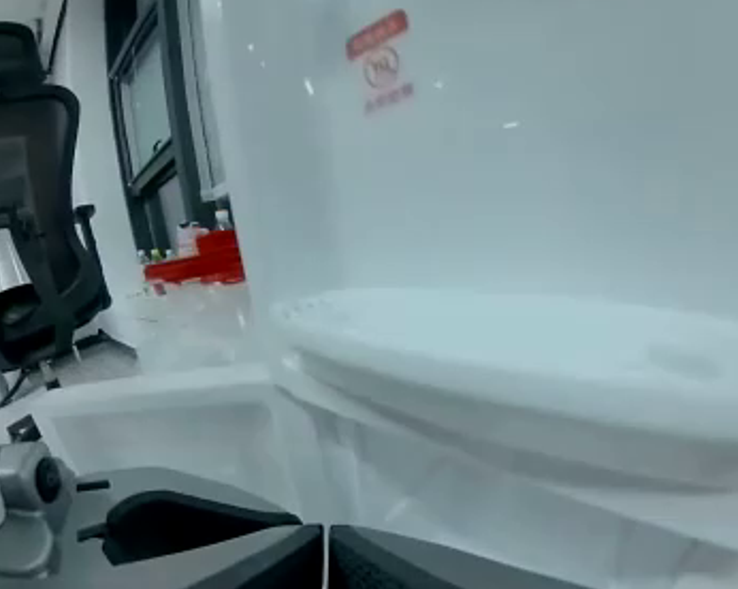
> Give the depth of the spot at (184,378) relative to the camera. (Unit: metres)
0.233
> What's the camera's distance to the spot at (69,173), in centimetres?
69.2
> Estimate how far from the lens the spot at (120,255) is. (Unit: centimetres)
174.2
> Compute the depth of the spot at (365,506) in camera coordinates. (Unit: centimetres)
26.0
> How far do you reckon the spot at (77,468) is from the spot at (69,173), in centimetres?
87.1
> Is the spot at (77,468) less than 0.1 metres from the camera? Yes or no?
No
